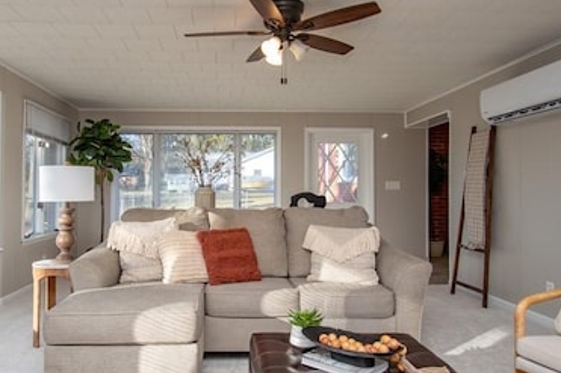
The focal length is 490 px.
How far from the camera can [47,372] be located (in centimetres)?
241

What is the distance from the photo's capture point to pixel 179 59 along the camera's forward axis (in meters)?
4.50

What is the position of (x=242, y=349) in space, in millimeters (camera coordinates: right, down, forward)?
(-255, 1058, 3196)

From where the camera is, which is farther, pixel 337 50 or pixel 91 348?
pixel 337 50

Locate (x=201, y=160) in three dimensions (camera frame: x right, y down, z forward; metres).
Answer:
(-1.28, -0.41, 7.71)

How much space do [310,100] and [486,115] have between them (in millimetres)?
2456

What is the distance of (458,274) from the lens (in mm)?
6013

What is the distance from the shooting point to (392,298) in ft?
10.9

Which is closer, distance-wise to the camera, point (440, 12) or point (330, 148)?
point (440, 12)

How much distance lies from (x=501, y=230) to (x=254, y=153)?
3904 mm

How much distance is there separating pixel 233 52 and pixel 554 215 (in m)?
3.06

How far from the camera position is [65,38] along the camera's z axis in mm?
3840

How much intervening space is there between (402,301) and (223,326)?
1.19m

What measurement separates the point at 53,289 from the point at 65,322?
4.35 ft

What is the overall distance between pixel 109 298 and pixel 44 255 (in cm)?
375

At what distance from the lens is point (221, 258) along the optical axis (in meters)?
3.39

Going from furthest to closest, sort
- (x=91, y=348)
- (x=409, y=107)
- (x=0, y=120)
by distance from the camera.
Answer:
(x=409, y=107), (x=0, y=120), (x=91, y=348)

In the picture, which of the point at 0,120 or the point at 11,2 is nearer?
the point at 11,2

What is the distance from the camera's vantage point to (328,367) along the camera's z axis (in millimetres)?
1961

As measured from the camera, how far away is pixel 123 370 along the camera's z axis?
2462 mm

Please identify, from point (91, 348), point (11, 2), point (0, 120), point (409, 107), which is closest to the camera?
point (91, 348)

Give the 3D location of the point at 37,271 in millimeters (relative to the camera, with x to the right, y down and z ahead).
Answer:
(-1732, 602, 3340)

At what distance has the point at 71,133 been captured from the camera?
23.2ft
